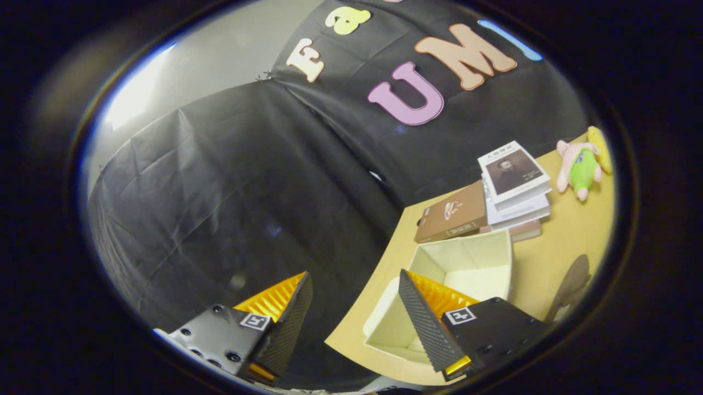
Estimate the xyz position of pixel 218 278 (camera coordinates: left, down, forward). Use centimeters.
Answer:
(50.4, 31.3, 45.8)

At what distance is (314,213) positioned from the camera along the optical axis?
2.498 ft

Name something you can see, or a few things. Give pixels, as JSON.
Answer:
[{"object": "tabletop", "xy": [566, 247]}]

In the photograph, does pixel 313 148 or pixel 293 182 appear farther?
pixel 313 148

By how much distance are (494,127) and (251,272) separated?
1.177 meters

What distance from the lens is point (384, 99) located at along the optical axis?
72.3cm

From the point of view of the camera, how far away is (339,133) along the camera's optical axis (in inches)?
38.24

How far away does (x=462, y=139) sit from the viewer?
0.668m

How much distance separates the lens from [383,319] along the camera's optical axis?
0.244 meters

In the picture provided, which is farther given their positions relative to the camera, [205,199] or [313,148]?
[313,148]

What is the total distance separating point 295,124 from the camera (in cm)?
88.3

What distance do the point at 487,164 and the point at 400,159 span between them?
0.539m

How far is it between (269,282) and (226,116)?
96.5 cm

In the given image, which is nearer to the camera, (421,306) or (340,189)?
(421,306)

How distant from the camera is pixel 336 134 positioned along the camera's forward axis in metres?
0.965

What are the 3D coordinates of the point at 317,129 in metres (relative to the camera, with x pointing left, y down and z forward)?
(0.212, -0.481, 0.905)

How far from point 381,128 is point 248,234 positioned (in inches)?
33.36

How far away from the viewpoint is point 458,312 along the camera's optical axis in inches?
2.49
